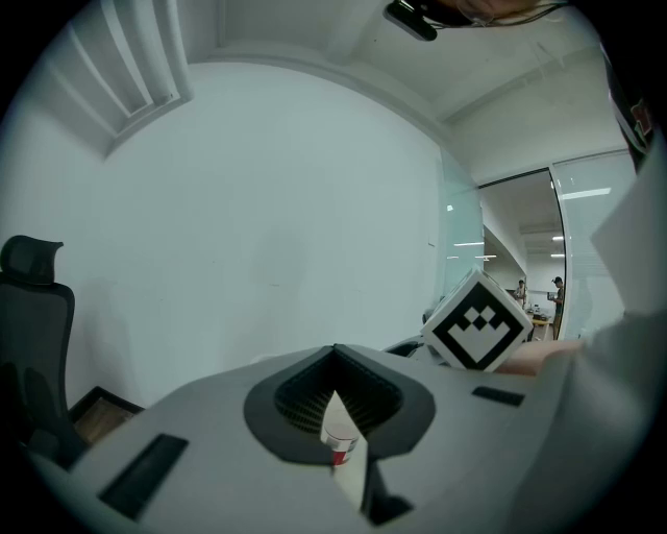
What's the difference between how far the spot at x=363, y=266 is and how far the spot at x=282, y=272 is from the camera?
Estimated 156 millimeters.

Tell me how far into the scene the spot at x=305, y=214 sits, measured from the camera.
The camera is 739 millimeters from the spot at x=305, y=214.

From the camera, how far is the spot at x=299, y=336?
Approximately 736 millimeters.

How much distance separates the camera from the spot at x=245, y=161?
It's 619 millimeters away.

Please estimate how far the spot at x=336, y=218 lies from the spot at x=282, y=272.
Close to 383 millimeters.

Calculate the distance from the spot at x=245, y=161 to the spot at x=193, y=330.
About 832 millimeters.

